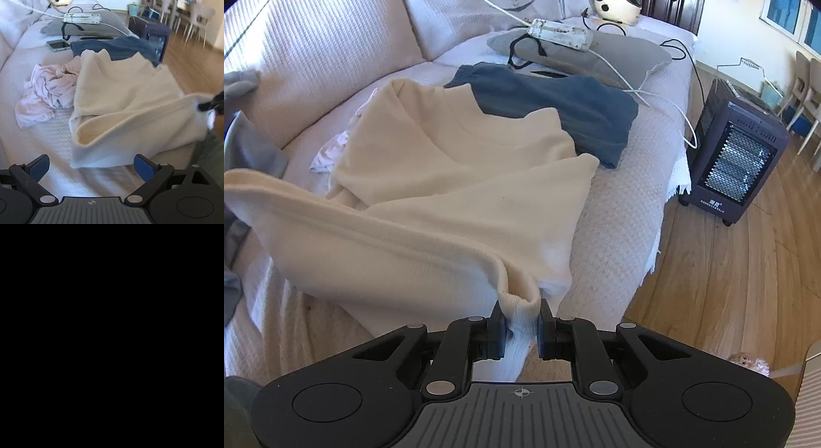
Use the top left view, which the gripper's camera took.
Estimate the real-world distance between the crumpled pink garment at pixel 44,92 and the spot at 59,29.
0.409 metres.

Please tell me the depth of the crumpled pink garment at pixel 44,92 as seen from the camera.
0.336 metres.

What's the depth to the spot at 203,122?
0.313 metres.

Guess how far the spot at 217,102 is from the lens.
0.262 metres.

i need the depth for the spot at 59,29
0.572 metres.

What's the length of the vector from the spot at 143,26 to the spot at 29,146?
0.996 metres.

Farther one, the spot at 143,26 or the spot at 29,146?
The spot at 143,26.

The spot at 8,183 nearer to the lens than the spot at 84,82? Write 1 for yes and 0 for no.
1

